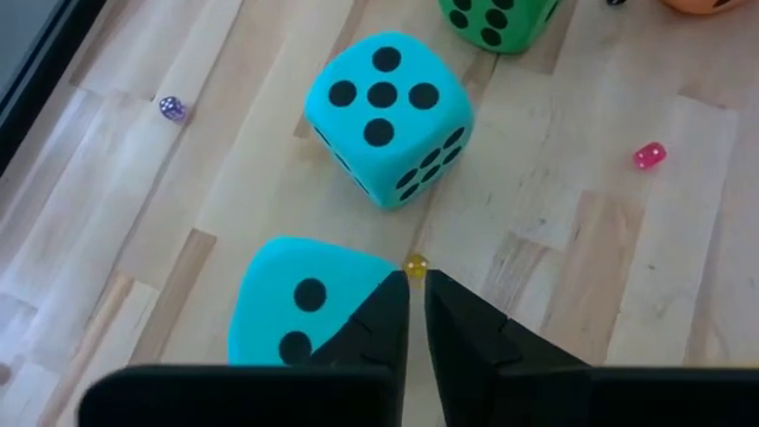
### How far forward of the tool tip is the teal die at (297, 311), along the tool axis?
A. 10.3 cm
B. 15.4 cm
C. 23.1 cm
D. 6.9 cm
D. 6.9 cm

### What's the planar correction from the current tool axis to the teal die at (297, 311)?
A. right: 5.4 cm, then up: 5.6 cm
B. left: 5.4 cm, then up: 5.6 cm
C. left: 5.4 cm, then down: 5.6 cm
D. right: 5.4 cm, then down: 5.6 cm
C. left: 5.4 cm, then down: 5.6 cm

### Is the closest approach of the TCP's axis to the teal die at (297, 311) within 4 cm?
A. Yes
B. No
B. No

